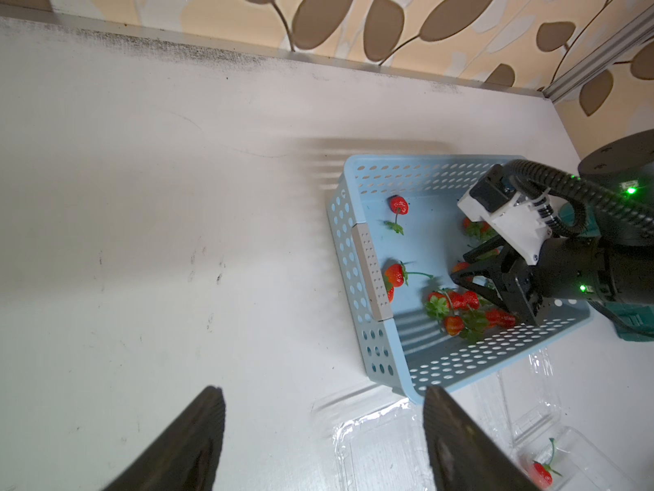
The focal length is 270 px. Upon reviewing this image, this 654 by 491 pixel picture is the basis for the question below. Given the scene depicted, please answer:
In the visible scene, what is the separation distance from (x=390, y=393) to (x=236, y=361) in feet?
0.540

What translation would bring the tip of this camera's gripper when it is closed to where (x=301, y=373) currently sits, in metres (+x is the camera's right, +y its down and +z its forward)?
(-0.024, 0.067, 0.173)

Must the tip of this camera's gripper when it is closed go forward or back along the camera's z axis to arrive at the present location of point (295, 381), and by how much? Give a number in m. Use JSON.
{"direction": "forward", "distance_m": 0.170}

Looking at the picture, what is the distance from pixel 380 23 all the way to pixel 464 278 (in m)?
0.371

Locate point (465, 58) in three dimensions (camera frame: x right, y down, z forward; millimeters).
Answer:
(263, -332, 518)

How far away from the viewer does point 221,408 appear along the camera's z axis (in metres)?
0.094

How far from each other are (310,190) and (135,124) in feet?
0.637

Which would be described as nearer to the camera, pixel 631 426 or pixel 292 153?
pixel 292 153

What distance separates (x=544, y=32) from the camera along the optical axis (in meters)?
0.516

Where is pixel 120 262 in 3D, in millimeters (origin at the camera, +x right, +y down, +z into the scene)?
(-183, 14, 241)

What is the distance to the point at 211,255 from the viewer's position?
0.270 meters

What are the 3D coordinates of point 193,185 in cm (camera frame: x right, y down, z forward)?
(-14.0, -5.9, 28.4)

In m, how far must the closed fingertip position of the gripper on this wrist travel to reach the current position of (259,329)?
0.185

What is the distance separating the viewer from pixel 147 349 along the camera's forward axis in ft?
0.756

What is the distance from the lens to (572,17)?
0.504 meters

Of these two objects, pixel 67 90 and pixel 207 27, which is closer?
pixel 67 90

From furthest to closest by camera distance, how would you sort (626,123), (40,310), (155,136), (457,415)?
(626,123) → (155,136) → (40,310) → (457,415)

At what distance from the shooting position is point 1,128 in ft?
0.780

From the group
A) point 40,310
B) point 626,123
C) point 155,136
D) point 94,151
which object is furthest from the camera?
point 626,123

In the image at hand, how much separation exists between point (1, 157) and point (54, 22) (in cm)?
16.0

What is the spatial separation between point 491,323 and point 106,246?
43.3cm

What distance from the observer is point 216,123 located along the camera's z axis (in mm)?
315

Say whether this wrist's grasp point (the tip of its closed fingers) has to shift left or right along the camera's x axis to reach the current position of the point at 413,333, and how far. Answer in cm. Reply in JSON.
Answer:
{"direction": "right", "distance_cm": 10.2}

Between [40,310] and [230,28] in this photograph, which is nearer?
[40,310]

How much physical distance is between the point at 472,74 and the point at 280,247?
1.790 feet

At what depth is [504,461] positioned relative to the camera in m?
0.063

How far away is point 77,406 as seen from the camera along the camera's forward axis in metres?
0.205
